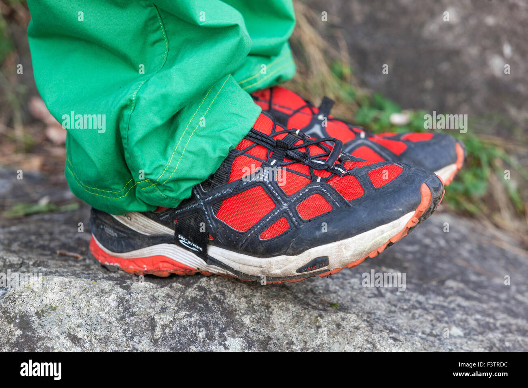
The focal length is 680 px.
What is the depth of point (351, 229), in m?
0.509
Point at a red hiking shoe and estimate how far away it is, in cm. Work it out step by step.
Position in the image: (274, 213)
Opposite edges: (92, 245), (441, 184)
Span in pixels = √((441 - 92)² + (245 - 184)²) = 354 px
True span ≈ 27.6 cm
Distance from the camera = focal length × true span / span in pixels = 680 × 27.6 / 354 = 53.0 cm
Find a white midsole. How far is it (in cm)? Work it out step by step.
Position in the image: (283, 261)
Opposite edges: (109, 264), (402, 229)
Span in pixels = √((402 - 109)² + (264 - 229)²) = 295 px
True span ≈ 22.6 cm
Distance from the camera = focal length × true span / span in pixels = 680 × 22.6 / 295 = 52.1 cm
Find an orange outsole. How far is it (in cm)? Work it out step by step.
Position in the image: (187, 270)
Opposite edges: (100, 262), (441, 199)
Span in pixels = √((441 - 100)² + (262 - 199)²) = 347 px
True span ≈ 29.1 cm
Distance from the camera = focal length × true span / span in pixels = 680 × 29.1 / 347 = 57.0 cm
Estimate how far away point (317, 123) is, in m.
0.631
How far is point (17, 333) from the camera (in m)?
0.496
